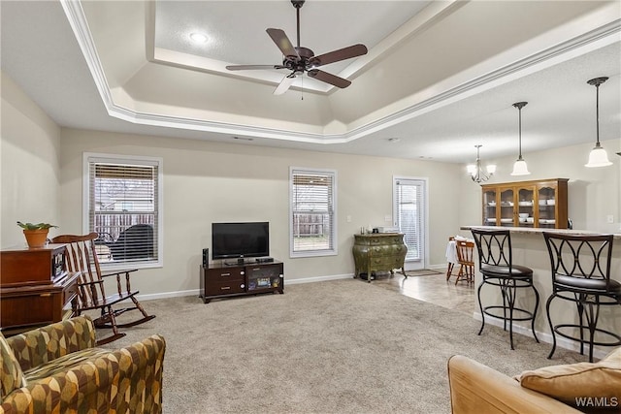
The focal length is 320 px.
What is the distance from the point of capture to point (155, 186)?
4918 mm

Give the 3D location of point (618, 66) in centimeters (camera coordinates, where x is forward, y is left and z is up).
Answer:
(273, -262, 119)

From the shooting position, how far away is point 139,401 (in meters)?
1.63

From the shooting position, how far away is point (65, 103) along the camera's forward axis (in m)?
3.51

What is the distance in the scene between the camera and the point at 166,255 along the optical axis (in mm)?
4922

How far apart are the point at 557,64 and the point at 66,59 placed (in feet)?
13.3

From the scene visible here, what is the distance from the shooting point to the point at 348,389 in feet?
7.73

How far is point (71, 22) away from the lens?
7.00 feet

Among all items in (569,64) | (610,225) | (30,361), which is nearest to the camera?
(30,361)

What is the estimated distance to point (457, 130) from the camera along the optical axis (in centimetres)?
477

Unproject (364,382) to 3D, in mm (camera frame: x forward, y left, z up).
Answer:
(2449, -411, -1339)

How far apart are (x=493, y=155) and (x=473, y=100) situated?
402 centimetres

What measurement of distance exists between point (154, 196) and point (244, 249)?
1.58m

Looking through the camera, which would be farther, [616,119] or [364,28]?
[616,119]

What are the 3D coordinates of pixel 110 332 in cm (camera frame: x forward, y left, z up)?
(349, 218, -136)

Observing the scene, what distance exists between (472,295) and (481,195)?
321 cm

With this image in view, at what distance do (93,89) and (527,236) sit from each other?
471 centimetres

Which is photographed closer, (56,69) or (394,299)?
(56,69)

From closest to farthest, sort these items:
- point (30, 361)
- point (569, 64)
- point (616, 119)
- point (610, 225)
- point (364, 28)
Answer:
point (30, 361) < point (569, 64) < point (364, 28) < point (616, 119) < point (610, 225)

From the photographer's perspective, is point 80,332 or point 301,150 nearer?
point 80,332

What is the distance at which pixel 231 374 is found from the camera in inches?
102

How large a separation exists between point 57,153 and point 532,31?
18.1 ft

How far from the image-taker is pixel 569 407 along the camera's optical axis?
3.29 feet
